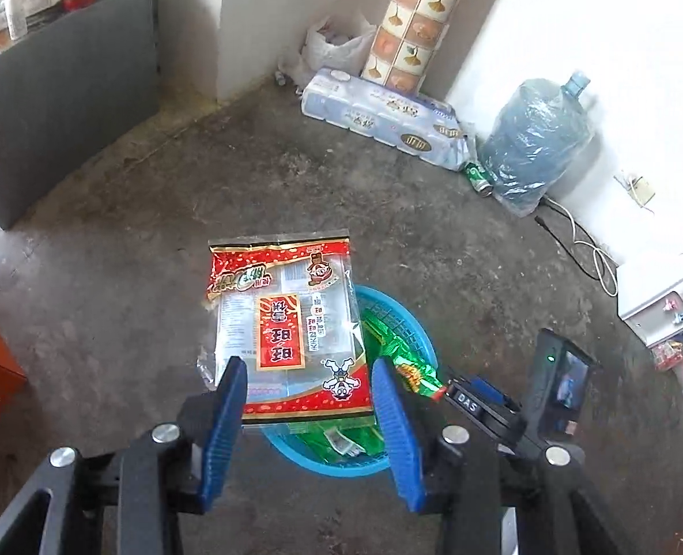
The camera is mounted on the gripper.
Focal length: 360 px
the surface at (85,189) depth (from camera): 660 mm.
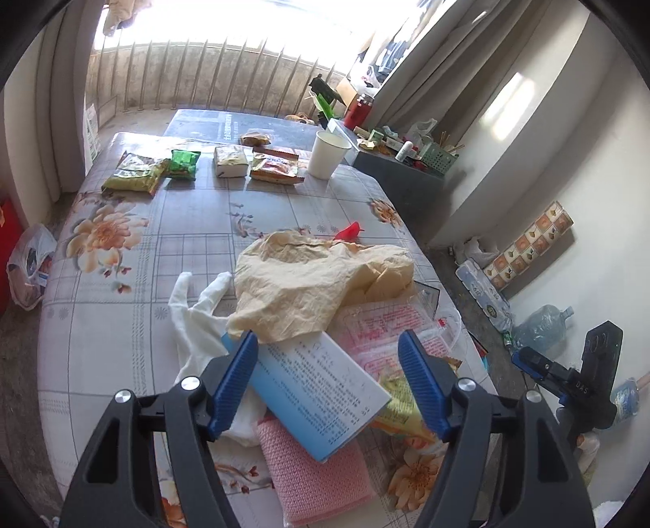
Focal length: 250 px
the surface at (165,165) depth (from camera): 318 mm.
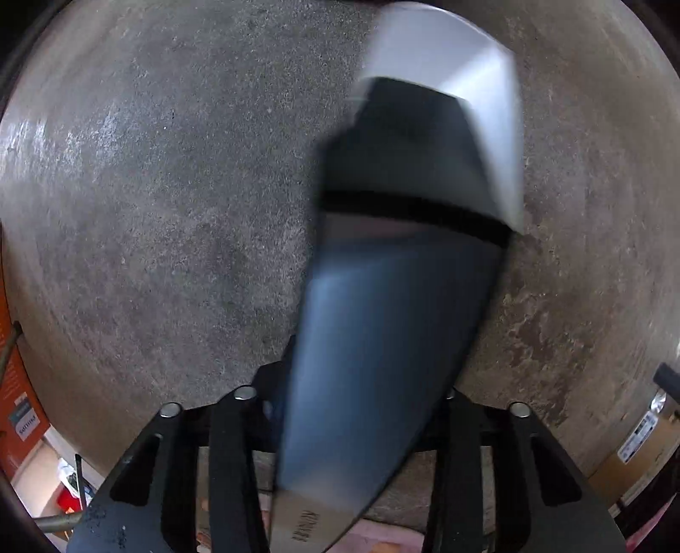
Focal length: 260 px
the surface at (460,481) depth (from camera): 44 mm.
